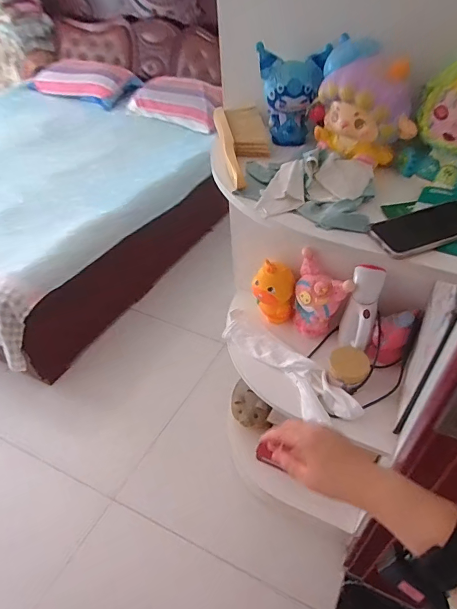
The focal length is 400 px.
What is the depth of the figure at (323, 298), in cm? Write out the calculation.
Edges: (306, 247), (313, 337)
True span ~ 23.7 cm
Apparent span = sqrt((313 - 306)**2 + (337 - 247)**2) = 90 px
Depth = focal length * true span / apparent span = 400 * 23.7 / 90 = 105.3 cm
